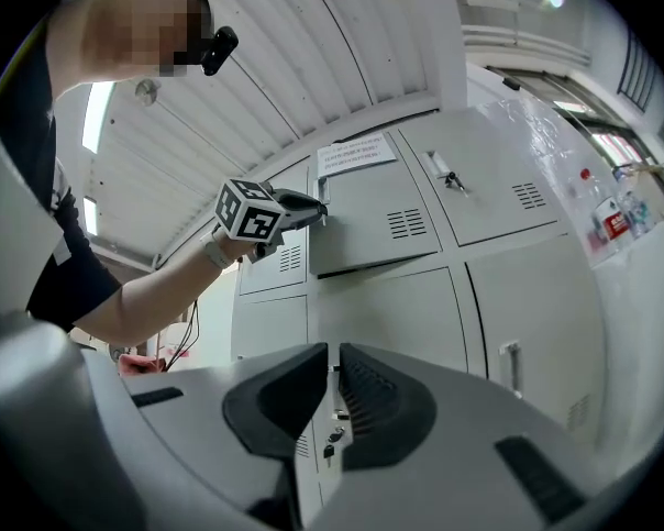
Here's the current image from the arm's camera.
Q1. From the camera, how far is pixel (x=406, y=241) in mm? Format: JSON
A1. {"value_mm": 310}

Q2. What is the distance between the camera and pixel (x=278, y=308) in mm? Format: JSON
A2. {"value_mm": 392}

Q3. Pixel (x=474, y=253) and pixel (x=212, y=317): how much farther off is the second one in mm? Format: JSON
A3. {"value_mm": 1543}

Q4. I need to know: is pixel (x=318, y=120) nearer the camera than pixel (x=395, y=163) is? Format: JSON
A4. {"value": false}

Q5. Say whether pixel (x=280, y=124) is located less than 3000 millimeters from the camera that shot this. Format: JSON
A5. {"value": true}

